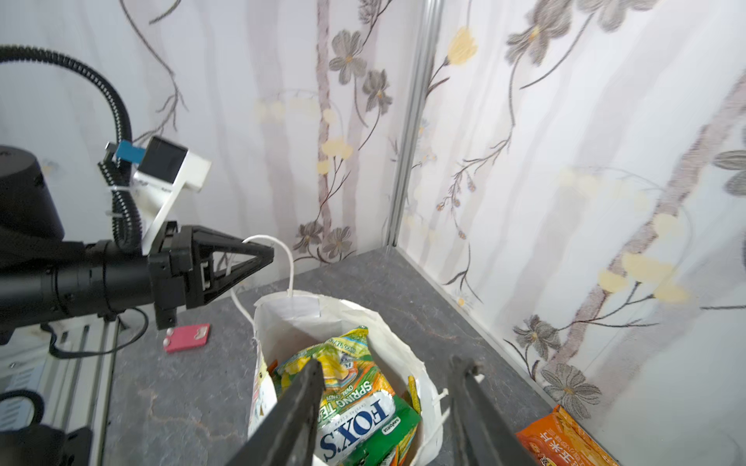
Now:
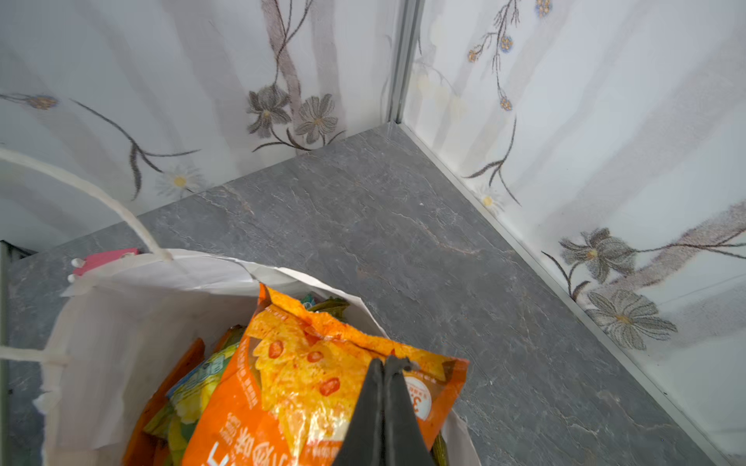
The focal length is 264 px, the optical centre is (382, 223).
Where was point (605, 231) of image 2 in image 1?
[536, 317]
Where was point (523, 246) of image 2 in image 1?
[490, 336]
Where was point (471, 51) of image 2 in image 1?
[438, 205]
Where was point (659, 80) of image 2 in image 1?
[533, 225]
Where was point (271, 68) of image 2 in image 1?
[316, 212]
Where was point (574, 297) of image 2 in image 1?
[533, 377]
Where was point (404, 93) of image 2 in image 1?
[398, 227]
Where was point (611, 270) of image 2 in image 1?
[548, 348]
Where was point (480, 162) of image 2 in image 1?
[452, 272]
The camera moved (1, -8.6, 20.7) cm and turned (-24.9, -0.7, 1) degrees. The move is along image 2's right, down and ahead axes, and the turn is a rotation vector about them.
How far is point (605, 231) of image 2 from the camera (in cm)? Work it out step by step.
Same point in image 1: (536, 317)
Lens distortion: small
With the camera's turn undone = (536, 317) rotated by (24.9, 0.7, -1) degrees = (533, 196)
Shift in x = 533 − 605 = -72 px
Pixels from centre = 533 − 382 = 151 px
Depth = (focal length × move right − pixels from centre × move ahead) / shift = (264 × 1 − 151 × 20.7) / (-72) = (264 − 3125.7) / (-72) = -2861.7 / (-72) = 39.7 cm
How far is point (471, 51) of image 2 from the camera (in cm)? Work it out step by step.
Same point in image 1: (438, 205)
Lens distortion: small, but non-square pixels can throw off triangulation
Estimated depth ≈ 46.2 cm
